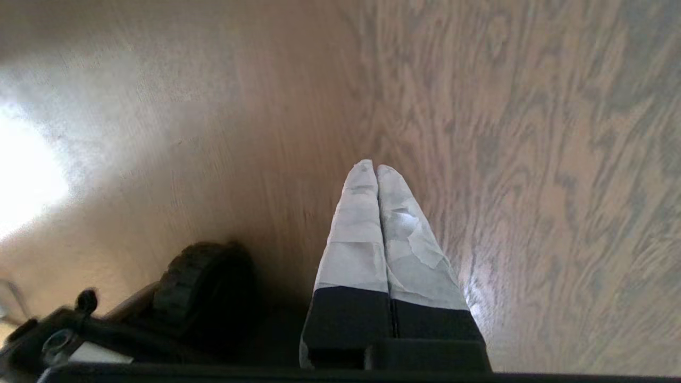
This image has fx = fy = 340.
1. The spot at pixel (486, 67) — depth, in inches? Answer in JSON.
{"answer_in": 10.1}
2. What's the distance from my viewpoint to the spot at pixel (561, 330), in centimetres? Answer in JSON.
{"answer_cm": 37.4}
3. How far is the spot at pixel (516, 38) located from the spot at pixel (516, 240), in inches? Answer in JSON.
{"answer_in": 7.3}
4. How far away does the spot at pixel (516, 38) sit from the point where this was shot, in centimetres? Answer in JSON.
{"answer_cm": 24.1}
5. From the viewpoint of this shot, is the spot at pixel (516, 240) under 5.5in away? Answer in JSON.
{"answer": false}
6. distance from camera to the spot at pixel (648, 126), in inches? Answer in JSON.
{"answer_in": 9.7}
